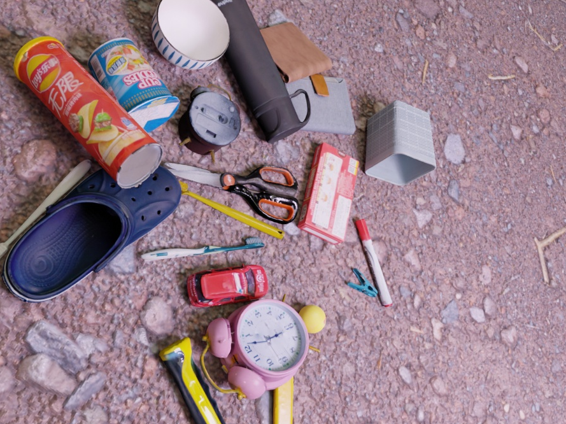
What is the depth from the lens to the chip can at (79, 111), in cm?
71.9
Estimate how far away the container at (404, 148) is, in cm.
99.7
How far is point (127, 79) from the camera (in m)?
0.740
